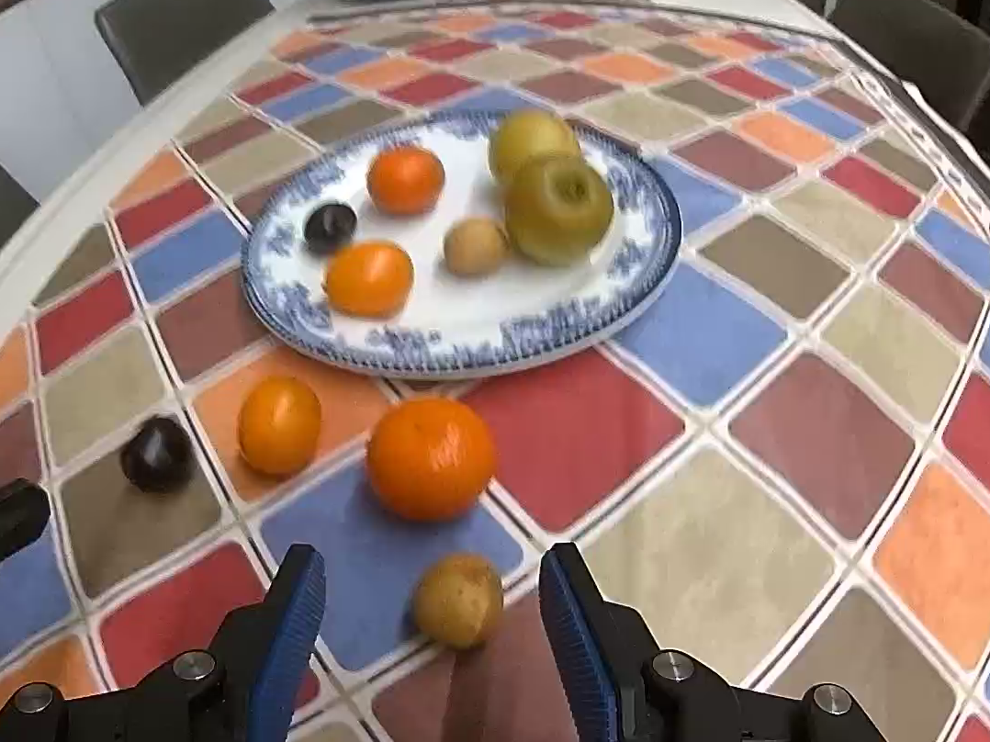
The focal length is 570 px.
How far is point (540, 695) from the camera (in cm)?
14.4
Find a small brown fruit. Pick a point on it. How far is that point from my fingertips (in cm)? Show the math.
Where the fingertips would meet: pixel (436, 562), depth ~ 12.9 cm
Small brown fruit: pixel (457, 600), depth ~ 14.3 cm
Ahead = object depth - fingertip depth = 14.3 - 12.9 = 1.4 cm
Right of the fingertips ~ 0.6 cm
Down from the fingertips ~ 1.4 cm
Distance = sqrt(ahead**2 + right**2 + down**2) = sqrt(1.4**2 + 0.6**2 + 1.4**2) = 2.1 cm
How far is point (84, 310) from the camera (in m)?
0.289
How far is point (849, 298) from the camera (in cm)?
21.5
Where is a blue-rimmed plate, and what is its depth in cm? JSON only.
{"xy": [470, 343], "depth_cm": 21.1}
